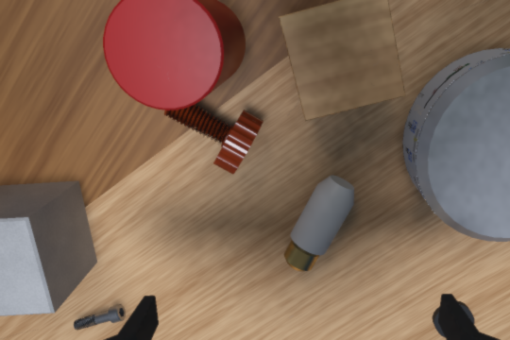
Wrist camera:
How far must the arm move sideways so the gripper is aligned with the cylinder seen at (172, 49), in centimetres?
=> Looks like 4.1 centimetres to the left.
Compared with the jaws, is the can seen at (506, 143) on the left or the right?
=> For the can seen at (506, 143), it's right.
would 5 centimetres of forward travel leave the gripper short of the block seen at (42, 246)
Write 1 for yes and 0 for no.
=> 0
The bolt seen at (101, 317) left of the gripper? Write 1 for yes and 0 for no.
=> 1
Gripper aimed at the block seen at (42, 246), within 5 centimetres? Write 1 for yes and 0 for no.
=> 0
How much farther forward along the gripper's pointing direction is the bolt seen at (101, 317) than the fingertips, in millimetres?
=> Around 73 millimetres forward.
